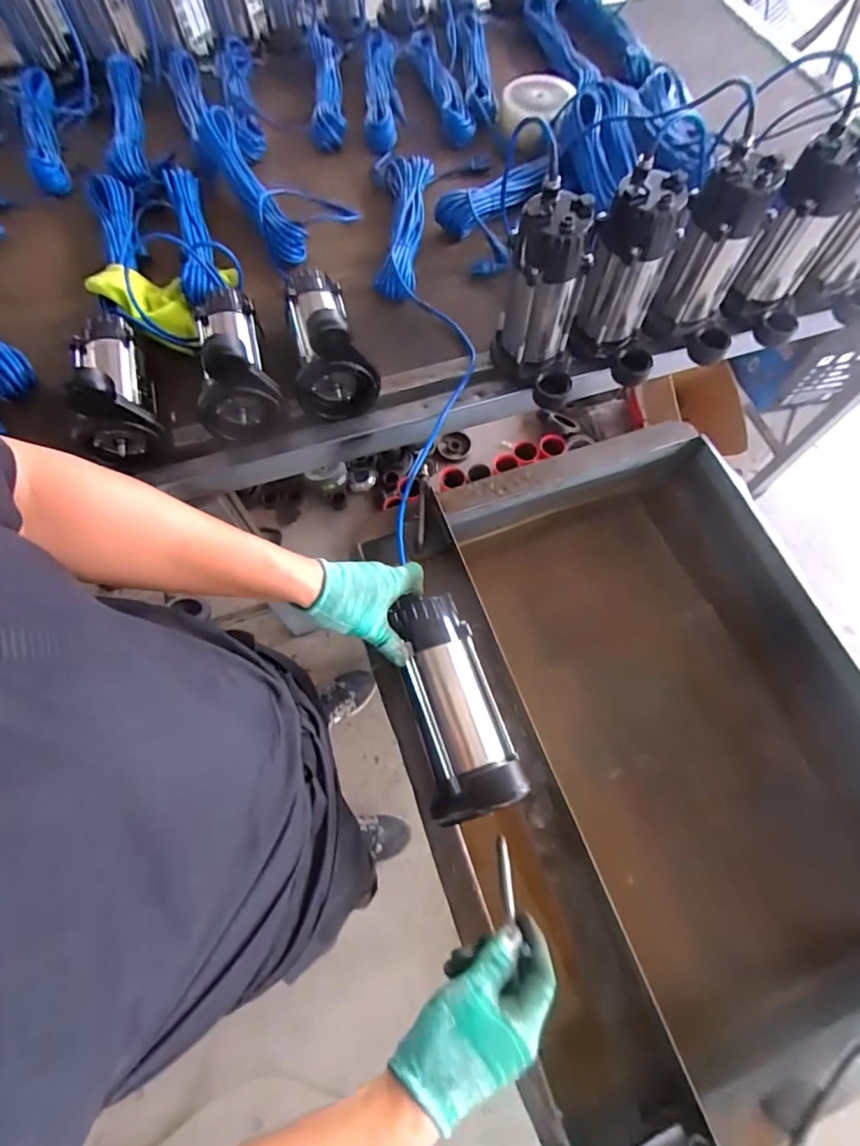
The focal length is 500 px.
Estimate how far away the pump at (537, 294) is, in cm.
68.5
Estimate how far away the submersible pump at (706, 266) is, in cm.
72.1
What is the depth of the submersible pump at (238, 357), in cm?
72.5
